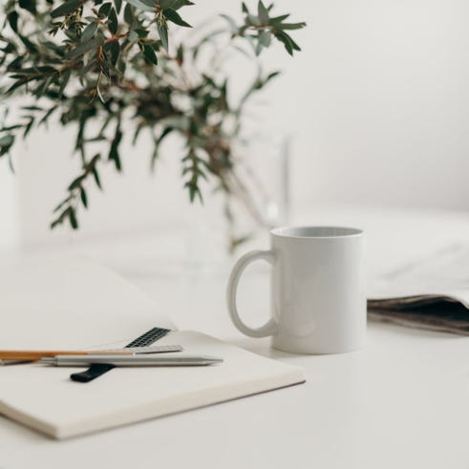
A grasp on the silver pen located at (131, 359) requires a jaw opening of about 0.3 inches.
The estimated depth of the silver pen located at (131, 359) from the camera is 33.3 inches.
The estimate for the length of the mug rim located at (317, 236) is 3.2 inches.
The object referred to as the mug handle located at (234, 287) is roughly 2.7 inches long.
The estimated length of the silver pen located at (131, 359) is 5.4 inches.
